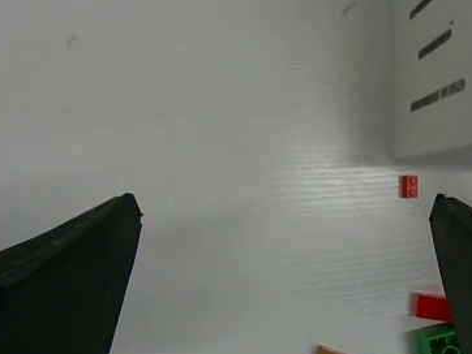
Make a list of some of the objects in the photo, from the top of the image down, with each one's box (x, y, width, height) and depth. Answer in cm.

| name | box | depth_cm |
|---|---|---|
| red lego brick | [400, 176, 19, 23] | 36.1 |
| red lego brick | [415, 293, 39, 30] | 35.2 |

